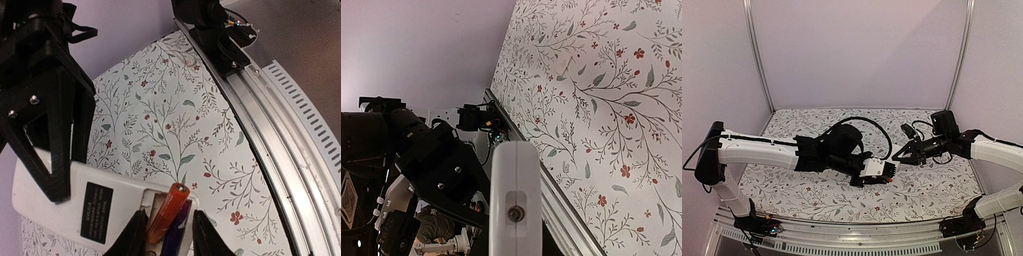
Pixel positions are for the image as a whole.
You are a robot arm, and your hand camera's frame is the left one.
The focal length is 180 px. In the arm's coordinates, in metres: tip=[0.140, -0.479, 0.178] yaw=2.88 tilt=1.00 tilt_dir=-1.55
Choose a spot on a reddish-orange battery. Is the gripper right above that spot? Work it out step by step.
Reddish-orange battery: at (166, 213)
Going straight down, the gripper lands at: (169, 219)
Error right in the image ~ 0.003 m
Error up in the image ~ 0.003 m
Image right, in the arm's axes = (cos(yaw), sin(yaw)) = (cos(2.88), sin(2.88)) = (-0.966, 0.259)
Image up, in the arm's axes = (-sin(yaw), cos(yaw)) = (-0.259, -0.966)
Move = error right * image right + error up * image up = 0.003 * (-0.966, 0.259) + 0.003 * (-0.259, -0.966) = (-0.004, -0.002) m
New position = tip + move = (0.140, -0.479) + (-0.004, -0.002) = (0.136, -0.481) m
Distance to move = sqrt((-0.004)**2 + (-0.002)**2) = 0.004 m
Lined up (within 0.02 m)? 0.004 < 0.02, so yes
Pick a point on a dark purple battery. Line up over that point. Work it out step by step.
Dark purple battery: at (178, 227)
Going straight down, the gripper lands at: (169, 219)
Error right in the image ~ 0.005 m
Error up in the image ~ -0.004 m
Image right, in the arm's axes = (cos(yaw), sin(yaw)) = (cos(2.88), sin(2.88)) = (-0.966, 0.259)
Image up, in the arm's axes = (-sin(yaw), cos(yaw)) = (-0.259, -0.966)
Move = error right * image right + error up * image up = 0.005 * (-0.966, 0.259) + (-0.004) * (-0.259, -0.966) = (-0.004, 0.005) m
New position = tip + move = (0.140, -0.479) + (-0.004, 0.005) = (0.136, -0.474) m
Distance to move = sqrt((-0.004)**2 + 0.005**2) = 0.006 m
Lined up before moving (within 0.02 m)? 0.006 < 0.02, so yes
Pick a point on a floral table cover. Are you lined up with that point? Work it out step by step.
Floral table cover: at (176, 122)
Going straight down, the gripper lands at: (169, 219)
Error right in the image ~ -0.062 m, ignoring height (the point only appears right of the landing spot because of the viewpoint)
Error up in the image ~ 0.168 m
Image right, in the arm's axes = (cos(yaw), sin(yaw)) = (cos(2.88), sin(2.88)) = (-0.966, 0.259)
Image up, in the arm's axes = (-sin(yaw), cos(yaw)) = (-0.259, -0.966)
Move = error right * image right + error up * image up = -0.062 * (-0.966, 0.259) + 0.168 * (-0.259, -0.966) = (0.016, -0.178) m
New position = tip + move = (0.140, -0.479) + (0.016, -0.178) = (0.156, -0.657) m
Distance to move = sqrt(0.016**2 + (-0.178)**2) = 0.179 m
Lined up (within 0.02 m)? 0.179 >= 0.02, so no
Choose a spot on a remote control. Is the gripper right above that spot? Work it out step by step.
Remote control: at (74, 213)
Going straight down, the gripper lands at: (169, 219)
Error right in the image ~ -0.051 m
Error up in the image ~ -0.001 m
Image right, in the arm's axes = (cos(yaw), sin(yaw)) = (cos(2.88), sin(2.88)) = (-0.966, 0.259)
Image up, in the arm's axes = (-sin(yaw), cos(yaw)) = (-0.259, -0.966)
Move = error right * image right + error up * image up = -0.051 * (-0.966, 0.259) + (-0.001) * (-0.259, -0.966) = (0.050, -0.012) m
New position = tip + move = (0.140, -0.479) + (0.050, -0.012) = (0.190, -0.491) m
Distance to move = sqrt(0.050**2 + (-0.012)**2) = 0.051 m
Lined up (within 0.02 m)? 0.051 >= 0.02, so no
